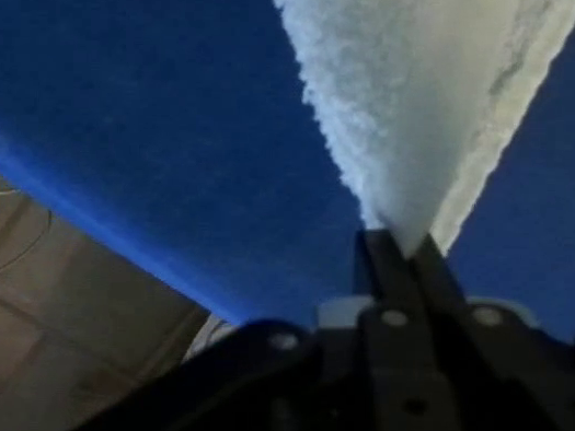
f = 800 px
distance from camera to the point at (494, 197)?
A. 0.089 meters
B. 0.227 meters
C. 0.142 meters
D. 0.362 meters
B
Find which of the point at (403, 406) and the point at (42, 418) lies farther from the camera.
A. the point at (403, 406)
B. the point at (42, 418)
B
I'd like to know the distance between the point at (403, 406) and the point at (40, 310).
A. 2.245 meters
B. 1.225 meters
B
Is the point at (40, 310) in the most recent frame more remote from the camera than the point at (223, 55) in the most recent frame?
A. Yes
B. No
A
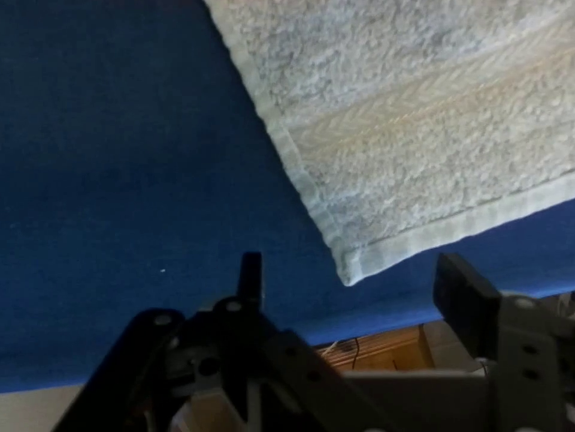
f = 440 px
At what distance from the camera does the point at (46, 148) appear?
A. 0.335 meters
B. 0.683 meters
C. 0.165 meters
C
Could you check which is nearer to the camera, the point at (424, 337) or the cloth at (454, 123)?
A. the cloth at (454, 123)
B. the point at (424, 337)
A
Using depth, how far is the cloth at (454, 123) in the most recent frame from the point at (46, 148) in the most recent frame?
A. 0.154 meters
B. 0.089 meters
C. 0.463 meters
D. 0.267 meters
A
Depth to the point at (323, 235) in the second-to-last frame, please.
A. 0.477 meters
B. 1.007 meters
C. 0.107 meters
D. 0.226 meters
D
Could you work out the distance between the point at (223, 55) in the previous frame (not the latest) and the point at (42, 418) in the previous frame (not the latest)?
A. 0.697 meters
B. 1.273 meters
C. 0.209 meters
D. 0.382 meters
B
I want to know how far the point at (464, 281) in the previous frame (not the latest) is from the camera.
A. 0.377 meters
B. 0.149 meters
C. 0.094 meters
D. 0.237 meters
D
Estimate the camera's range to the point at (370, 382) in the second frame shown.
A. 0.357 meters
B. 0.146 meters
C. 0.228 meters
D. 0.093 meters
D
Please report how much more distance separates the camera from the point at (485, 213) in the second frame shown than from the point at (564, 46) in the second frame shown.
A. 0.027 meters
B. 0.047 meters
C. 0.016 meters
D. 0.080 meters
A
